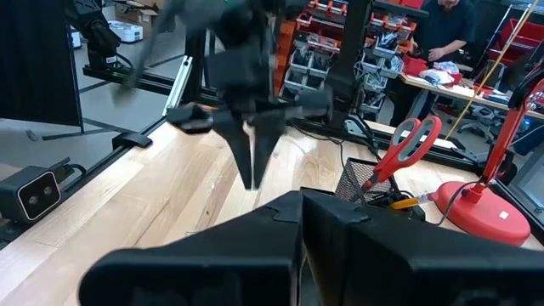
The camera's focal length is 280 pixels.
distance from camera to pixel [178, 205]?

Depth: 368 millimeters.

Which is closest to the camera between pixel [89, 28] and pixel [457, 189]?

That would be pixel [457, 189].

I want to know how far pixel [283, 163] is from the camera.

514 millimeters or so.

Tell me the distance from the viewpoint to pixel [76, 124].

1768 millimeters from the camera.

